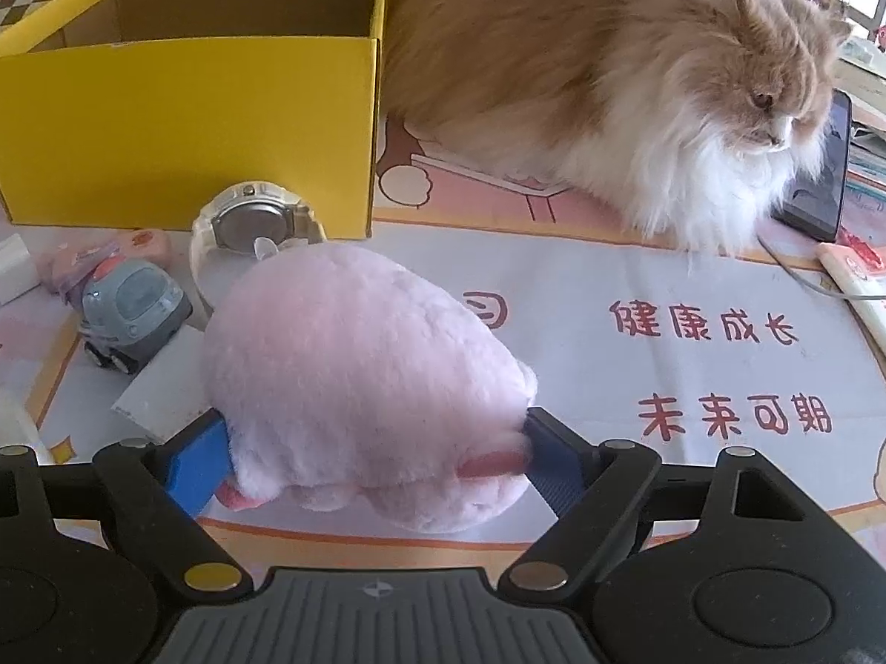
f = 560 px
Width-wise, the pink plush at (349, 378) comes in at 7.8 centimetres.
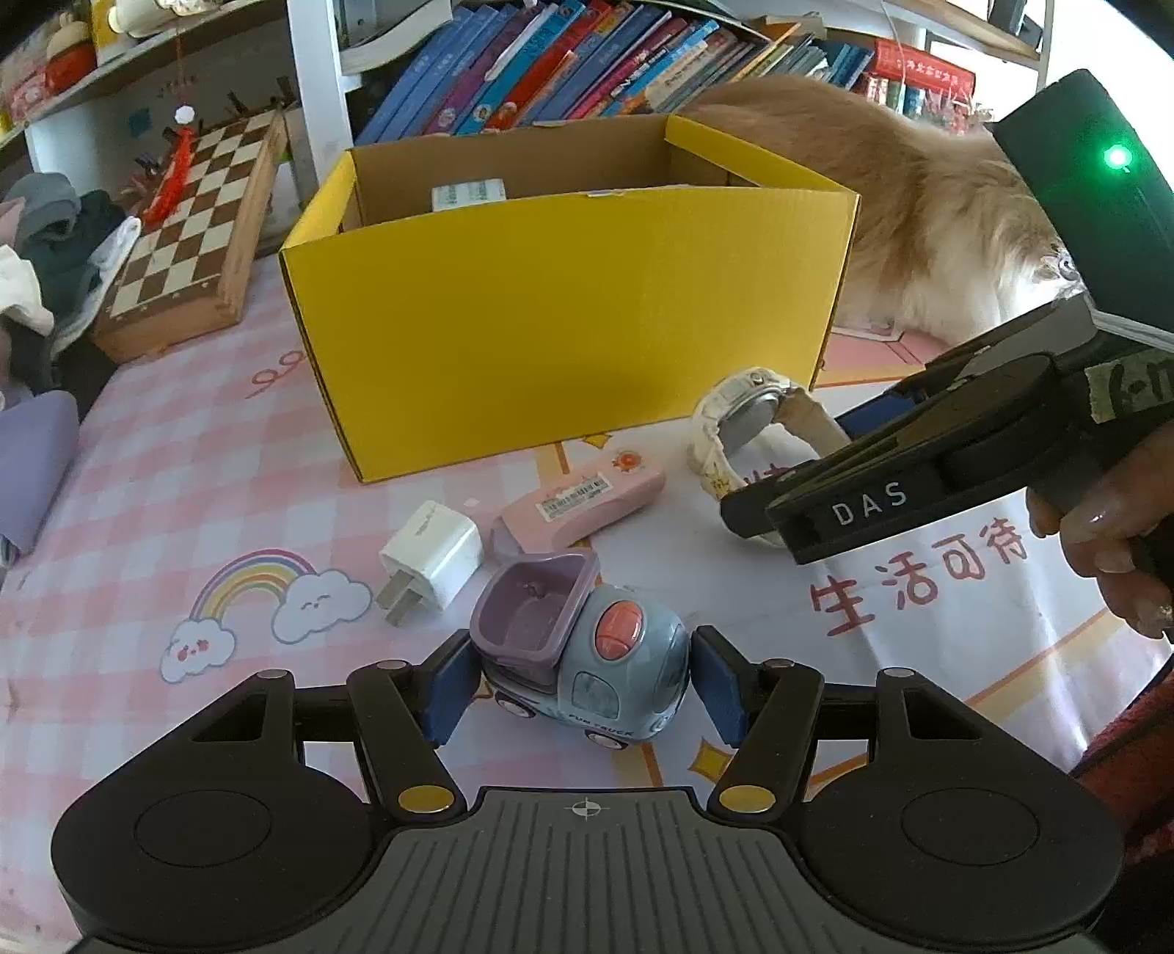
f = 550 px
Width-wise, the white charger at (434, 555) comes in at 3.1 centimetres.
